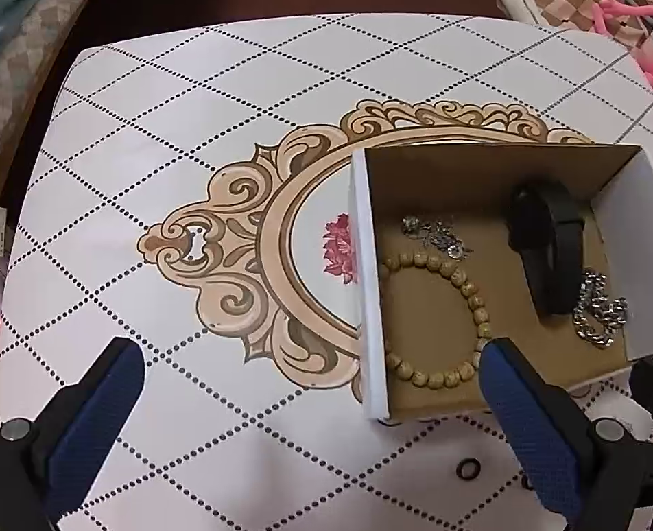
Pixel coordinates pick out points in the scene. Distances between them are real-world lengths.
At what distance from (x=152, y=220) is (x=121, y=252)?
3.0 cm

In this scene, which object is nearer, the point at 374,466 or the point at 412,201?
the point at 374,466

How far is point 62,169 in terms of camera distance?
272mm

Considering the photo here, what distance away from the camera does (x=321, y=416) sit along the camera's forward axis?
21.8 cm

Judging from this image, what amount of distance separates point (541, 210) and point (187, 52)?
0.30 m

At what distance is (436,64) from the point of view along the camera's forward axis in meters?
0.30

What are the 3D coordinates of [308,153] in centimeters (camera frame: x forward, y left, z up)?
(27.4, 1.2, 7.5)

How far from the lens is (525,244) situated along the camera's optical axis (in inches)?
9.28

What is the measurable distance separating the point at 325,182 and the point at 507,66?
19.6cm

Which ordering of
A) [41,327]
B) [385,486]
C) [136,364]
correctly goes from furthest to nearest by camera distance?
[41,327], [385,486], [136,364]

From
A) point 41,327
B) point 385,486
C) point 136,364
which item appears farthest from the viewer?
point 41,327

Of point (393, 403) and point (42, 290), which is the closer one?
point (393, 403)

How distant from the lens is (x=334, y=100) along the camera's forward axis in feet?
0.95

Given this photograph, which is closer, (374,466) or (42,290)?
(374,466)

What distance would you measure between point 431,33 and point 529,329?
255 mm

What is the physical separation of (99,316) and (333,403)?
151 mm

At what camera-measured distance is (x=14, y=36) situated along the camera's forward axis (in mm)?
336

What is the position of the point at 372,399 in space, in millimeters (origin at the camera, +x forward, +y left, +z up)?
(153, -18, -51)

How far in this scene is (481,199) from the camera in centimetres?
24.0

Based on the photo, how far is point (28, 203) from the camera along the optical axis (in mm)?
261

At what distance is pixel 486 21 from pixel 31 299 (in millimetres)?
442

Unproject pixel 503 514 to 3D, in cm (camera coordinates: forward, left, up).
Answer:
(19.5, -10.1, -14.5)

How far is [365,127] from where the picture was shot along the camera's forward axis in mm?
281
